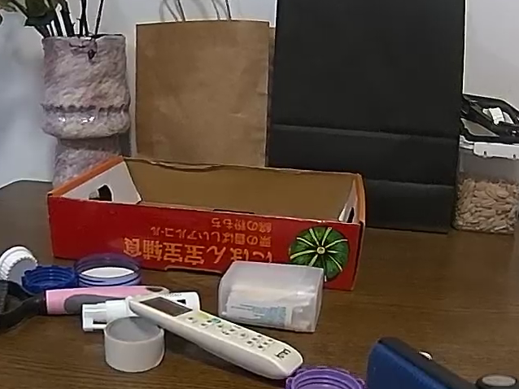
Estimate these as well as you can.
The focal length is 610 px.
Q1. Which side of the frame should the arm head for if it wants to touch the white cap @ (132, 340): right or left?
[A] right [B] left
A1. [B]

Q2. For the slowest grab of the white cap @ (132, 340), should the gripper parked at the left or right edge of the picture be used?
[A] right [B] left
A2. [A]

